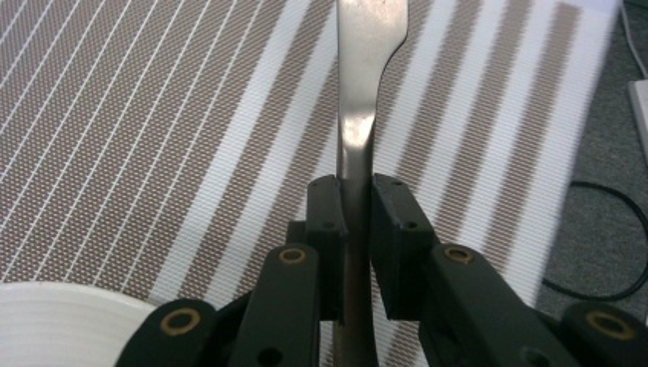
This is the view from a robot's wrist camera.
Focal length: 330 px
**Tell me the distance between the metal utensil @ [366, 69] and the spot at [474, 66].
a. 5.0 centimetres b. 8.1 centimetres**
b.

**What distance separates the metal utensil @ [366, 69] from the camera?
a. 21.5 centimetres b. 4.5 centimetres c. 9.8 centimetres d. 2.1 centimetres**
c.

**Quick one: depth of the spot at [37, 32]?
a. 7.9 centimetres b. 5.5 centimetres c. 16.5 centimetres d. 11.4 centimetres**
c.

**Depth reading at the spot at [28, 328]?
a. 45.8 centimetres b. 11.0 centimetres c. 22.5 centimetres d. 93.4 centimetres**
b.

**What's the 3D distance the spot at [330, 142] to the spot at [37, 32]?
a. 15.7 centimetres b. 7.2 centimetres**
a.

